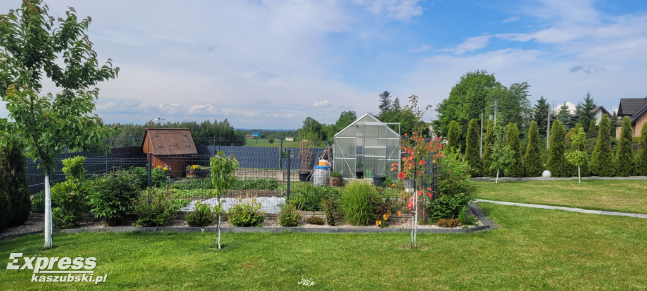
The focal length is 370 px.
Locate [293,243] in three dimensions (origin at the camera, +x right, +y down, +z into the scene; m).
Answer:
(-0.54, 1.76, 6.69)

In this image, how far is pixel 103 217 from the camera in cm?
838

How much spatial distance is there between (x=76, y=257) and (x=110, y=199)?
2.06 metres

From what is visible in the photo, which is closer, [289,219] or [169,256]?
[169,256]

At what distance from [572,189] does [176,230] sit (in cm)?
1310

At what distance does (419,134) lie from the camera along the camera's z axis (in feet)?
23.4

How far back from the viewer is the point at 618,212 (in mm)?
9250

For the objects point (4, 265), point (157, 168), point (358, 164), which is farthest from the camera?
point (358, 164)

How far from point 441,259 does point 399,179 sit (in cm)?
268

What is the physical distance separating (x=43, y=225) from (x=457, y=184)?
355 inches

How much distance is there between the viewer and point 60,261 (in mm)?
5641

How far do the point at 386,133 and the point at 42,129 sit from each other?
13.1 meters

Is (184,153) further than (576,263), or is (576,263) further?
(184,153)

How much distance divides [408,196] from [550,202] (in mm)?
5181

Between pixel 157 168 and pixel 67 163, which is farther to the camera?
pixel 157 168

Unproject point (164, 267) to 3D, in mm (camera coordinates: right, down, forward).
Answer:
(-2285, 1763, 5340)

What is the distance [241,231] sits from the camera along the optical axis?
7.53m

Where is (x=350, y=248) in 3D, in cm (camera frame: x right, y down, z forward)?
(46, 176, 635)

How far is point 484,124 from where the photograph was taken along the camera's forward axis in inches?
1638

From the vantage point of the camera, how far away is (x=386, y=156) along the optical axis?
16891 millimetres

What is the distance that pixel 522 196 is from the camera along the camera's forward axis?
38.4ft

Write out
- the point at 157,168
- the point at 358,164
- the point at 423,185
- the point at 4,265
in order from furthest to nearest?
1. the point at 358,164
2. the point at 157,168
3. the point at 423,185
4. the point at 4,265

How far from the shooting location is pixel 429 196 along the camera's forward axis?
828 cm
